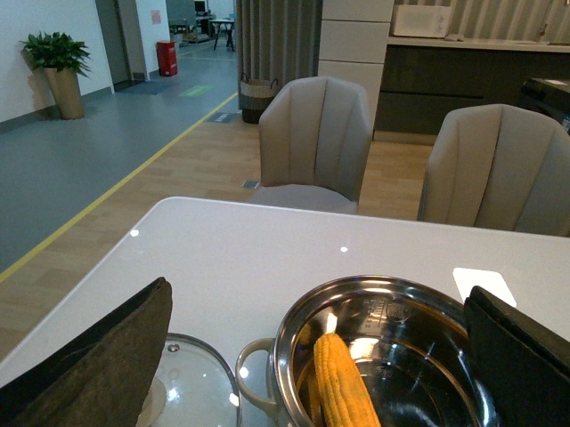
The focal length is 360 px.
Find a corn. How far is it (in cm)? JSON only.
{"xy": [349, 408], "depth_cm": 31.0}
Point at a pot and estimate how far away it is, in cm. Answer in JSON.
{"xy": [403, 328], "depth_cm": 41.5}
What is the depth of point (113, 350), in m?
0.071
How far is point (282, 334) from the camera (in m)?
0.357
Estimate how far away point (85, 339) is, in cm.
7.3
